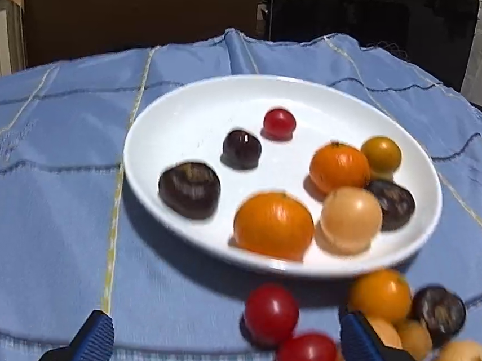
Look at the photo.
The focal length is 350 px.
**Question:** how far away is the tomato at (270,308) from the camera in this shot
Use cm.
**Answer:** 17.4 centimetres.

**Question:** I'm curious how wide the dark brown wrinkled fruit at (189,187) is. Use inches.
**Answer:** 1.7 inches.

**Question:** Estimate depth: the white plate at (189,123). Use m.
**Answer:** 0.310 metres.

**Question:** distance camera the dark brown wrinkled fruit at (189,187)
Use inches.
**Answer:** 9.1 inches.

